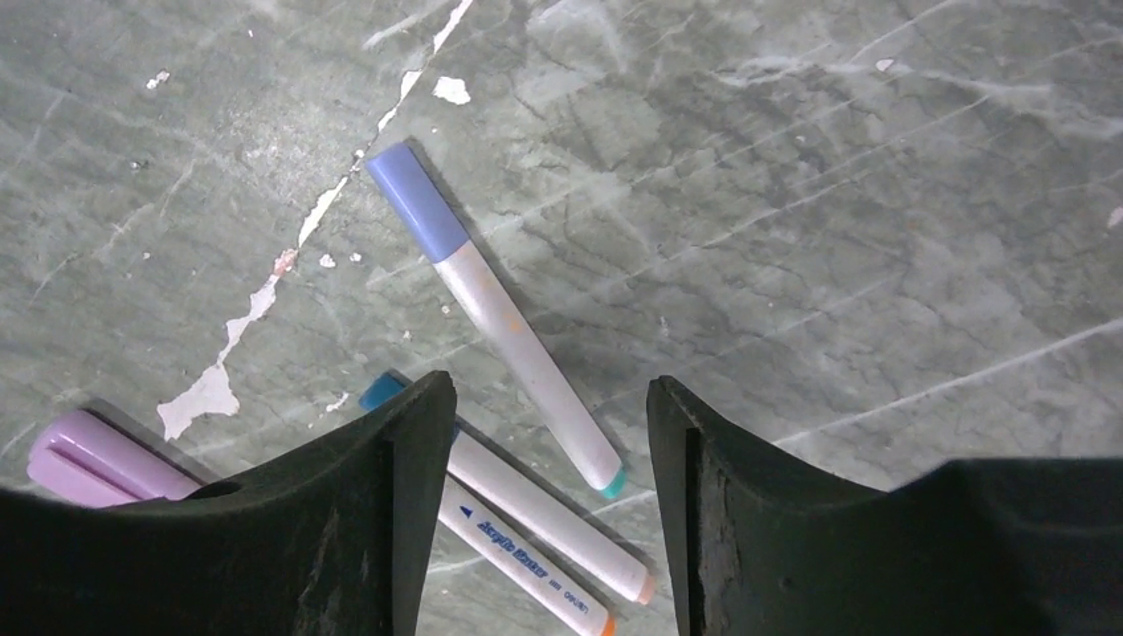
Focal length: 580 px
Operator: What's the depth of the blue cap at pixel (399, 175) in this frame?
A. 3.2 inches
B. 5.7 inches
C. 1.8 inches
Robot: B
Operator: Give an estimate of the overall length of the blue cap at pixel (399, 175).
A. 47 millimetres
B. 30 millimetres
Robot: B
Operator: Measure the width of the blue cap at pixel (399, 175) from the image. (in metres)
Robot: 0.012 metres
